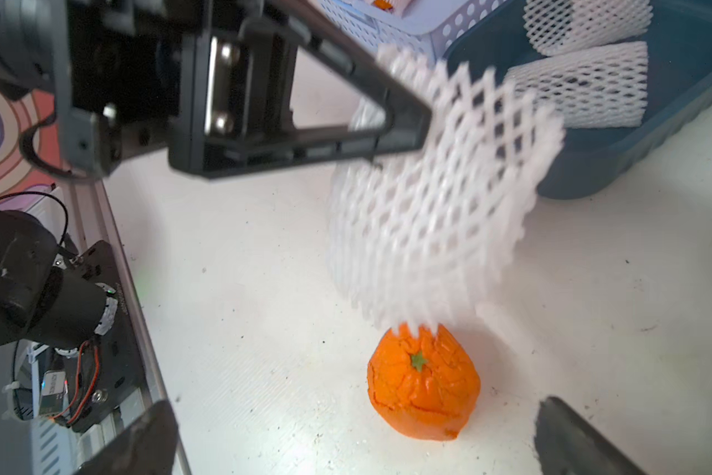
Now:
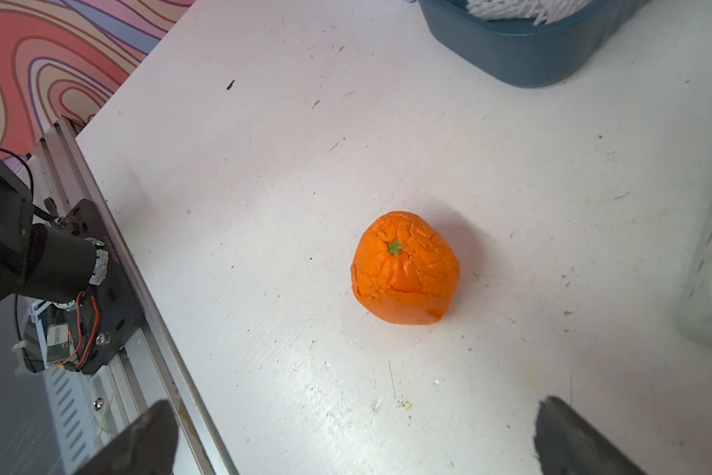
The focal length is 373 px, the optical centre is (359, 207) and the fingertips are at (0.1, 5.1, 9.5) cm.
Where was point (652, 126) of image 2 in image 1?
[680, 258]
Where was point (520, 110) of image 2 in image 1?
[546, 219]
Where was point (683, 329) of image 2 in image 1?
out of view
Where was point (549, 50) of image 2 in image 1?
[581, 169]
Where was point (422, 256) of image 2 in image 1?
[445, 373]
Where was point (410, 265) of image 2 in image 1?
[432, 382]
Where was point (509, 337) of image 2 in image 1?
[527, 466]
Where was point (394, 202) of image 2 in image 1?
[418, 303]
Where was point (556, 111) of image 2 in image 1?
[582, 226]
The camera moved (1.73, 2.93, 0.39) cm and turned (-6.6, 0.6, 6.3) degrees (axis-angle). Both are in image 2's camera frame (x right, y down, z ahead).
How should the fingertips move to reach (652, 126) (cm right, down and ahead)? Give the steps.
In image 1: (680, 258)
Lens distortion: small, but non-square pixels can throw off triangulation
Depth ≈ 24.2 cm
Right of the camera ≈ 19.2 cm
Down from the camera ≈ -4.9 cm
From the fingertips = (right, down, depth) − fingertips = (19.2, -4.9, 24.2) − (0.1, 5.1, 9.5) = (19.1, -10.0, 14.7) cm
Between the fingers? no
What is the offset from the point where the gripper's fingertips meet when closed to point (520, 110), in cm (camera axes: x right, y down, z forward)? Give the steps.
In image 1: (546, 219)
Lens distortion: small, but non-square pixels can throw off triangulation
Depth ≈ 28.3 cm
Right of the camera ≈ 12.3 cm
Down from the camera ≈ -6.8 cm
From the fingertips = (right, down, depth) − fingertips = (12.3, -6.8, 28.3) − (0.1, 5.1, 9.5) = (12.2, -11.9, 18.8) cm
Between the fingers? no
